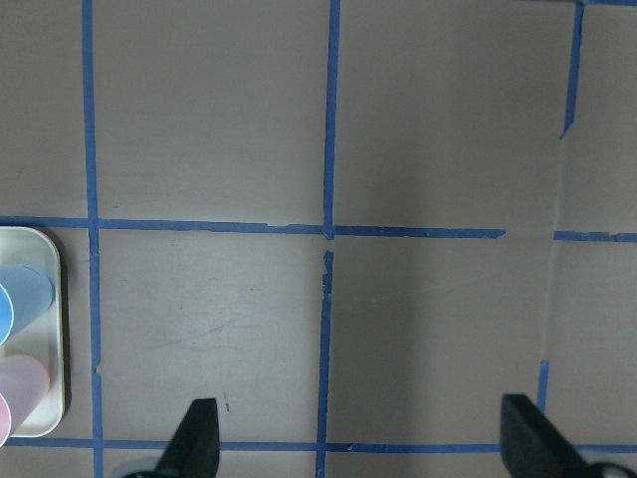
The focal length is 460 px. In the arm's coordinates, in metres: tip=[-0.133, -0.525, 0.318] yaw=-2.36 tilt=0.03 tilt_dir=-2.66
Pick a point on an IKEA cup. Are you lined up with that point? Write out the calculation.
IKEA cup: pixel (25, 286)
Going straight down, the gripper lands at: (324, 260)
Offset right in the image ≈ -0.274 m
Offset up in the image ≈ -0.010 m
Image right, in the arm's axes = (cos(yaw), sin(yaw)) = (cos(-2.36), sin(-2.36)) = (-0.710, -0.704)
Image up, in the arm's axes = (-sin(yaw), cos(yaw)) = (0.704, -0.710)
Move = offset right × image right + offset up × image up = -0.274 × (-0.710, -0.704) + (-0.010) × (0.704, -0.710) = (0.188, 0.200) m
Goal = tip + move = (-0.133, -0.525) + (0.188, 0.200) = (0.055, -0.325) m
Length of the move = √(0.188² + 0.200²) = 0.274 m
Lined up (within 0.02 m)? 0.274 ≥ 0.02, so no
